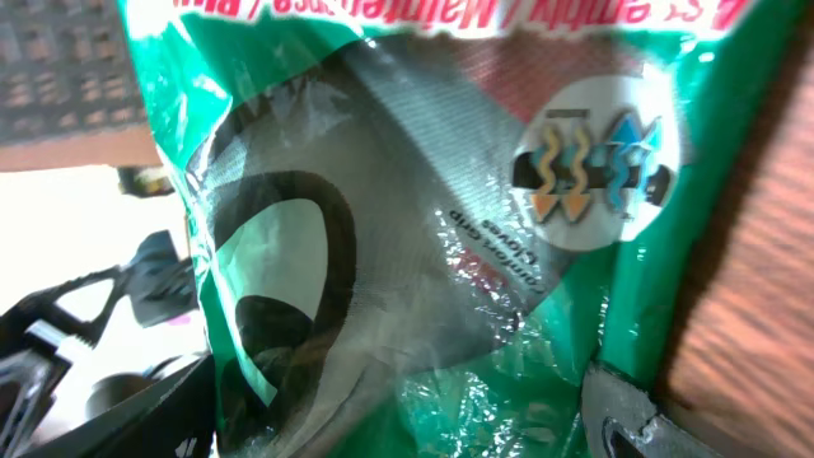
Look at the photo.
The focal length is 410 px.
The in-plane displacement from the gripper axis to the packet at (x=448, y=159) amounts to 1 cm right and 5 cm up.
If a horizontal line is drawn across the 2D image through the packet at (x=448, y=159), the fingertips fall below it.
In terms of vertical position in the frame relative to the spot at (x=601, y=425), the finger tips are further up.
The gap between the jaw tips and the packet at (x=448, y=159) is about 5 cm.
